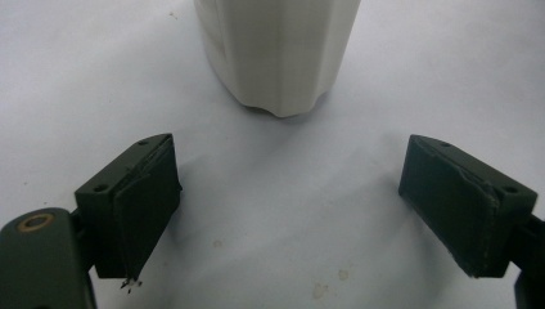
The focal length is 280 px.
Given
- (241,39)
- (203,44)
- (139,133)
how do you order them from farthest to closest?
(203,44) → (139,133) → (241,39)

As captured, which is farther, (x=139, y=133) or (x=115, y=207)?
(x=139, y=133)

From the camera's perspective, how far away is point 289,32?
7.5 cm

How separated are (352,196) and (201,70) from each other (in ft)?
0.270

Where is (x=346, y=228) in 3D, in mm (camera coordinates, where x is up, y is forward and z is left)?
(-25, 94, -25)

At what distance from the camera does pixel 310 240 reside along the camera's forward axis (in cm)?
9.2

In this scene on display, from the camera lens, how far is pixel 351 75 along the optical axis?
12.2 centimetres

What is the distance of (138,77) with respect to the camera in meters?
0.119

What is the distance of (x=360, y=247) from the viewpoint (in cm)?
9.2

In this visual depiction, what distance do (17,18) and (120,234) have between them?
0.143 m

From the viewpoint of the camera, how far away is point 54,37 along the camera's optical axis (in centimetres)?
12.9

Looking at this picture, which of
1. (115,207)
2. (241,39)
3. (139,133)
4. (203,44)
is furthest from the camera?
(203,44)

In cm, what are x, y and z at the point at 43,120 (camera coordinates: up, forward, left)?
(1.3, 10.9, 9.0)

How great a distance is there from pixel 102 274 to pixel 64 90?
90 millimetres

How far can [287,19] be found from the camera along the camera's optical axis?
0.234ft

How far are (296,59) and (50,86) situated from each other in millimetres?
105

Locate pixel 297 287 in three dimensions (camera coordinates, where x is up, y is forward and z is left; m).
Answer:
(-0.041, 0.086, -0.008)

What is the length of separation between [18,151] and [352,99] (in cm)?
13.1

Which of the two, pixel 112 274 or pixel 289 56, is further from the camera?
pixel 289 56

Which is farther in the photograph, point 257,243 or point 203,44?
point 203,44

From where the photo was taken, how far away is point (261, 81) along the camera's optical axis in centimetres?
9.3

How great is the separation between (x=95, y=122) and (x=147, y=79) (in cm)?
2.7

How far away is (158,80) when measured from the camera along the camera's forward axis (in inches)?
4.68
